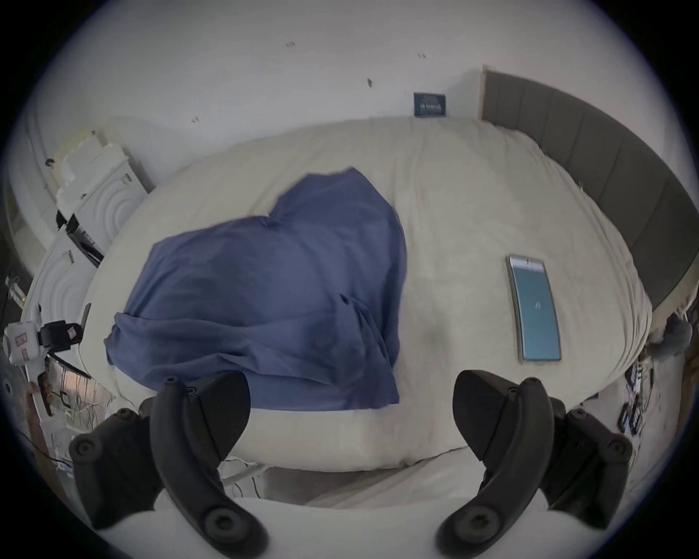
How far into the scene is the spot at (318, 310), counting from the camera in centimetres? Answer: 24.7
How far off is the spot at (278, 286) from whoever took this picture in centimetres? Answer: 27.4
From this vantage point, how far off is the spot at (508, 300) in centimetres? Answer: 22.6
Which is nearest the camera out of the spot at (240, 141) and the spot at (367, 158)? Answer: spot at (367, 158)
Tell me the distance from the viewpoint to the spot at (334, 293). (in centimetres) Answer: 25.5
I'd like the distance from the camera to the spot at (292, 254). (in centimetres) Answer: 29.7
